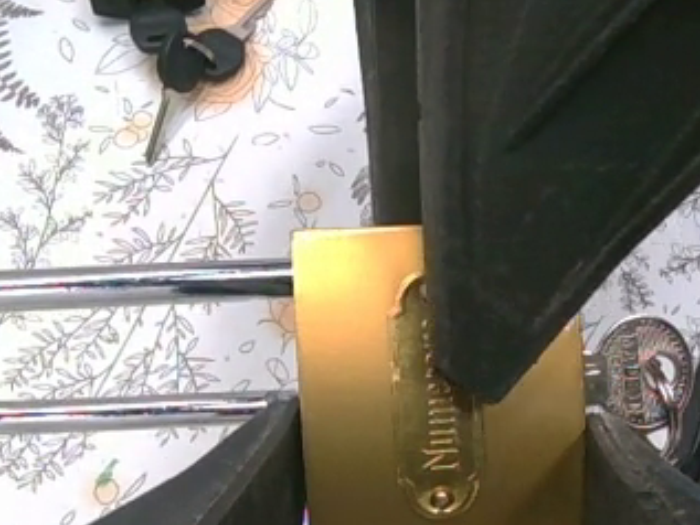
[INFO] the brass padlock seen at (427, 506) observed depth: 13.3 cm.
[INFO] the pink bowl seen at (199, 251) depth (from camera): Pink bowl not found.
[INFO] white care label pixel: White care label not found.
[INFO] range to point (195, 499): 10.0 cm.
